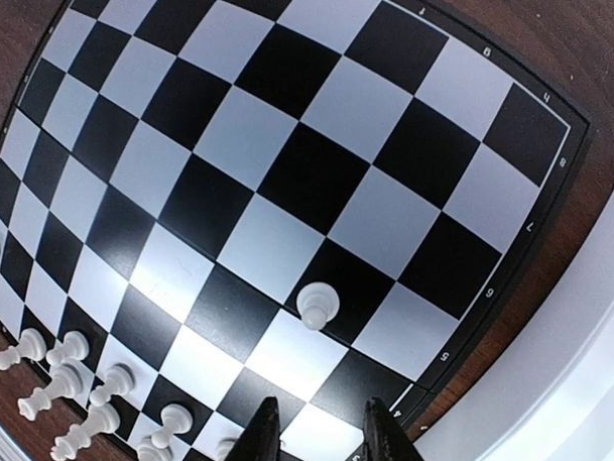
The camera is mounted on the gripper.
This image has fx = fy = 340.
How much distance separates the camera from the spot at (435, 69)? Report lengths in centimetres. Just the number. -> 11.6
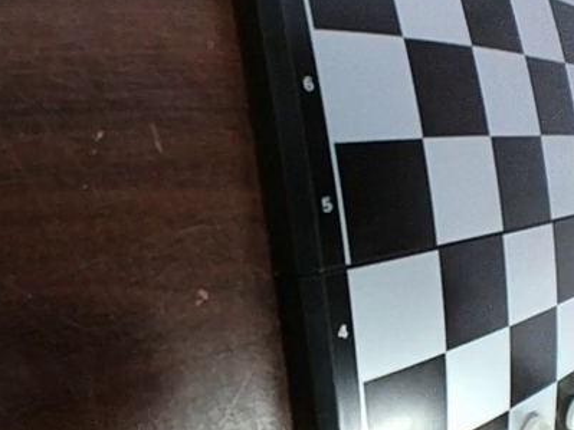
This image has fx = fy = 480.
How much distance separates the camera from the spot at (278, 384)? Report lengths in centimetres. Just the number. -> 13.3
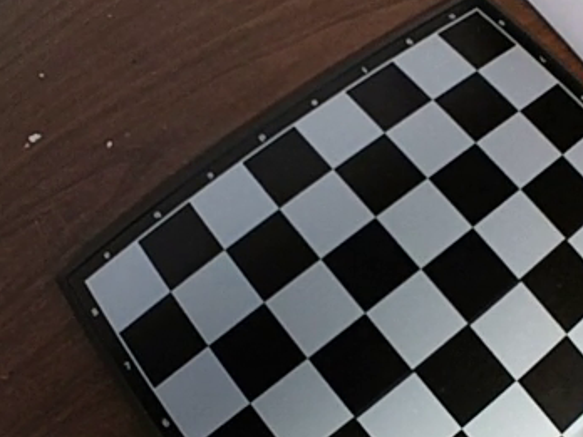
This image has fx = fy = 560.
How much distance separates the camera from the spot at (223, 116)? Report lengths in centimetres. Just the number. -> 30.6
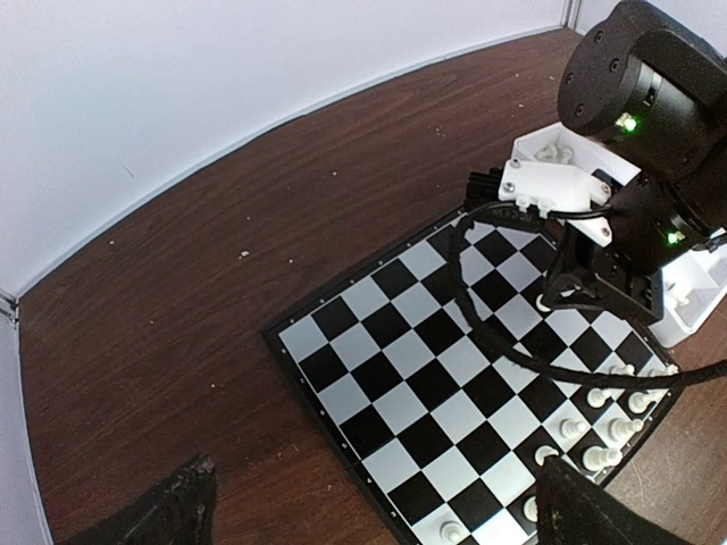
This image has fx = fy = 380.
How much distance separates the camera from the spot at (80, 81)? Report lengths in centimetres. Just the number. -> 31.1
